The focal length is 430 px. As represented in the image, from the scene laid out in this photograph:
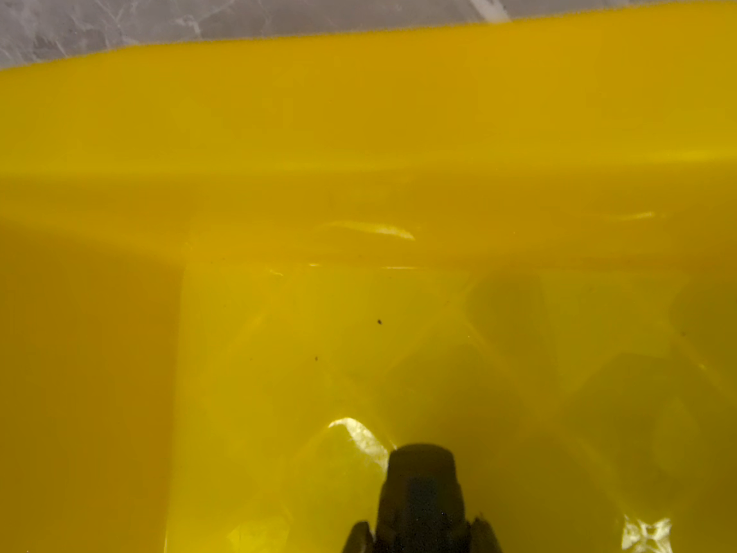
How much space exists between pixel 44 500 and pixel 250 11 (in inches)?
5.29

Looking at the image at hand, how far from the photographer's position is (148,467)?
0.125 m

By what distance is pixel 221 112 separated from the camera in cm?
5.3

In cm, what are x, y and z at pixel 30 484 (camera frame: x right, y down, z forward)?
(-6.7, 4.0, 9.5)

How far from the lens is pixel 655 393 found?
96 millimetres

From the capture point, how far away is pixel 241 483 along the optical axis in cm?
12.7

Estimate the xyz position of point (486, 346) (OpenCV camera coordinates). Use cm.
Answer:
(3.1, 1.7, 10.9)

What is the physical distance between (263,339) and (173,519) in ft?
0.183

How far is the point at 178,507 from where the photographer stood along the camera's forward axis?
13.1 cm

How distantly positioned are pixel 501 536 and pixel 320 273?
0.081 m

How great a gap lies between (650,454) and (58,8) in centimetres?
22.7

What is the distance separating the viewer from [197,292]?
0.136 metres

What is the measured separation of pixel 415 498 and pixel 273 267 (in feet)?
0.242

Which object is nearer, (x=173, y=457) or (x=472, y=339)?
(x=472, y=339)

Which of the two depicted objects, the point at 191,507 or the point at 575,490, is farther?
the point at 191,507

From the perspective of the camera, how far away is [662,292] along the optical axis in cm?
9.7

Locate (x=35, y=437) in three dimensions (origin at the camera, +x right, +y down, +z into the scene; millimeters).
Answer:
(-67, 31, 97)

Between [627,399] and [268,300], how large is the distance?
0.325 feet

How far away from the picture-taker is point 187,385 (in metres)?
0.134

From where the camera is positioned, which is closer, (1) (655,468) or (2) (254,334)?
(1) (655,468)

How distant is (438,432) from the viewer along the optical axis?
11.1cm
